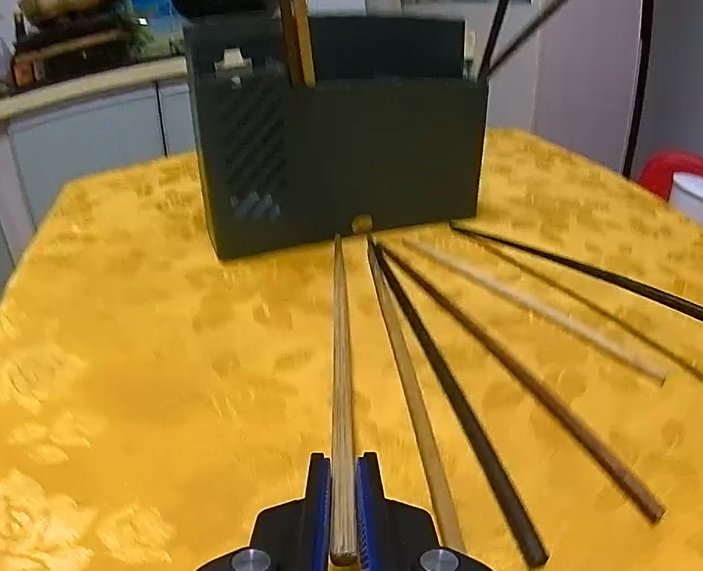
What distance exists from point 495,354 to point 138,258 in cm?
25.8

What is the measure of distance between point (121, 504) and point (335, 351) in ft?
0.404

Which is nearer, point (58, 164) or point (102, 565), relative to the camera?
point (102, 565)

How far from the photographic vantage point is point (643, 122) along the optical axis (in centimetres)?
200.6

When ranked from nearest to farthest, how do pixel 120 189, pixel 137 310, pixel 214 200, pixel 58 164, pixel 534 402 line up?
pixel 534 402 < pixel 137 310 < pixel 214 200 < pixel 120 189 < pixel 58 164

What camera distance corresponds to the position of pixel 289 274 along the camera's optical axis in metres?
0.308

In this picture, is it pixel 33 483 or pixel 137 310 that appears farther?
pixel 137 310

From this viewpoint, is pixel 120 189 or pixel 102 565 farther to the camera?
pixel 120 189

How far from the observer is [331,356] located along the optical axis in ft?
0.780

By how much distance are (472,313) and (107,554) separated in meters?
0.221

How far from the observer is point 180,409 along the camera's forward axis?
205 mm

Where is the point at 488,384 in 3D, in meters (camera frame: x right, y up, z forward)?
(0.066, -0.046, 0.219)

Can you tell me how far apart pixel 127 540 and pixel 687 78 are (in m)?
2.486

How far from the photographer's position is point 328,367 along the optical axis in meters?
0.230

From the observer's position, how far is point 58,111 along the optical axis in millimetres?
880

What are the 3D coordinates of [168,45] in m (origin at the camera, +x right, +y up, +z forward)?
(-0.578, 0.801, 1.351)

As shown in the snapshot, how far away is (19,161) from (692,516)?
124.3 cm

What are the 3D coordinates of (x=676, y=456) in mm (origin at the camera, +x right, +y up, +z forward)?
(151, -73, 175)

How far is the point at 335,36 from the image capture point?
0.312 metres

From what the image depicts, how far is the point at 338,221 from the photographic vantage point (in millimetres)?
342

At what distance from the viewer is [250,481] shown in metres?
0.172

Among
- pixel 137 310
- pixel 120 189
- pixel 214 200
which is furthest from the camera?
pixel 120 189

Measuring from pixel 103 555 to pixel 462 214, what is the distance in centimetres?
33.9
